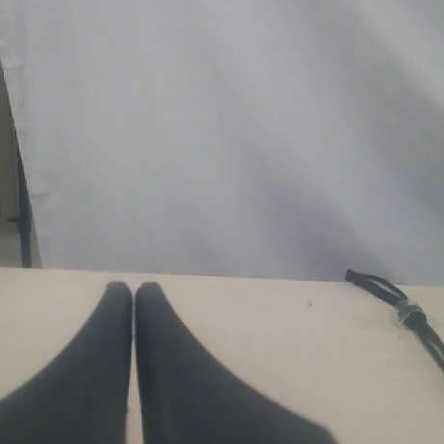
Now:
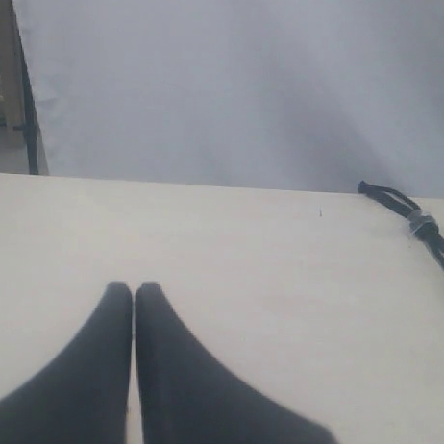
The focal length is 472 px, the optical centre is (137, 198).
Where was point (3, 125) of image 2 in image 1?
out of view
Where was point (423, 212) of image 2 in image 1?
[409, 301]
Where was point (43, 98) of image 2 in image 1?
[37, 192]
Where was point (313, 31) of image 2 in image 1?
[290, 128]
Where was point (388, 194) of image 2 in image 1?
[375, 282]
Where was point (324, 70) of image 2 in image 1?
[303, 163]
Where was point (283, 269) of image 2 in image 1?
[275, 364]
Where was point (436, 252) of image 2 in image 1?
[426, 342]
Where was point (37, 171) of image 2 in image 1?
[29, 262]
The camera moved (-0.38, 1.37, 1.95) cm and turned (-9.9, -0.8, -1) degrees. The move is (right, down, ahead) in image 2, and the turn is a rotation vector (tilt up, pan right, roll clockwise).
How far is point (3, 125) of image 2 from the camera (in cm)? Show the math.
Same point in image 1: out of view, so can't triangulate
Depth: about 263.9 cm
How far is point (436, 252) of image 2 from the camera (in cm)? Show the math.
Same point in image 1: (426, 342)
Lens distortion: small
Corrected for the turn = (426, 342) rotated by (9.9, 0.8, 1) degrees = (422, 262)
Shift in x = 422 - 436 = -14 px
Pixels from centre = 422 - 137 = 285 px
Depth = (focal length * move right - pixels from centre * move ahead) / shift = (472 * (-0.38) - 285 * 1.95) / (-14) = (-179.36 - 555.75) / (-14) = -735.11 / (-14) = 52.5 cm
